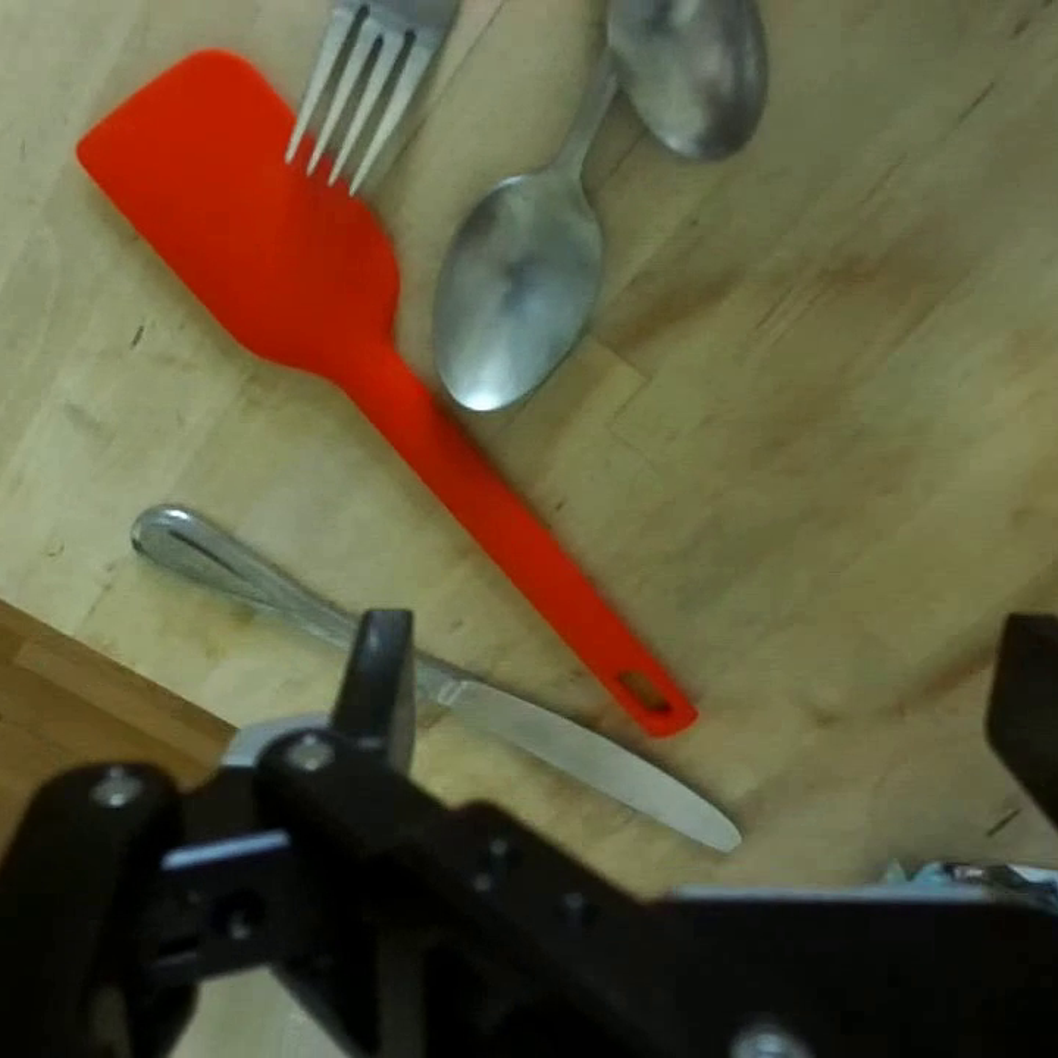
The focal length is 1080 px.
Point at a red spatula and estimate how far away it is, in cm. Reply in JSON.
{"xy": [269, 240], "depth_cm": 29.3}
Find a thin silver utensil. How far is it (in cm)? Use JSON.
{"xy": [177, 538], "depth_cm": 35.6}
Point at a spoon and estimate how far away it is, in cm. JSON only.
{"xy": [686, 49], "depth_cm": 26.4}
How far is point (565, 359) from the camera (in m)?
0.31
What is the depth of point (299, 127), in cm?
27.8
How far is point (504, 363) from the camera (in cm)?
29.2
